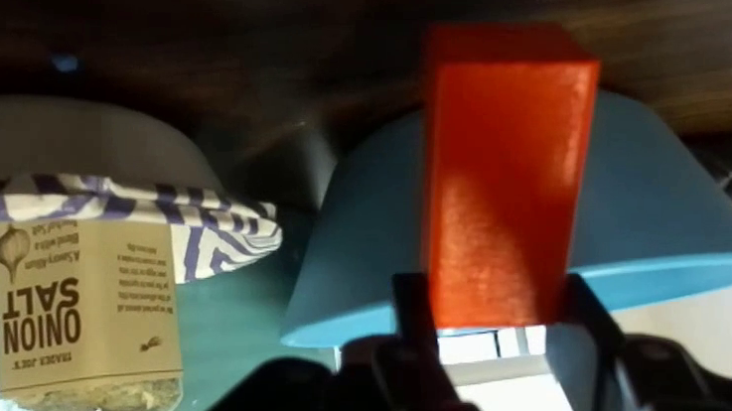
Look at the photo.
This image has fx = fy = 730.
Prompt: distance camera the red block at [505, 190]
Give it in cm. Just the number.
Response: 15.0

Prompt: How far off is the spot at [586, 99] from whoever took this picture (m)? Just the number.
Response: 0.144

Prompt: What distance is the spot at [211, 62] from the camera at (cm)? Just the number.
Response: 18.8

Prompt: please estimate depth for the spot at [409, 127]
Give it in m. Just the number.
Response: 0.234

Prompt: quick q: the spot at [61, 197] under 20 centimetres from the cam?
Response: yes

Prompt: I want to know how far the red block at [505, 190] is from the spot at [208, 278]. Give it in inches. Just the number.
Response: 6.8

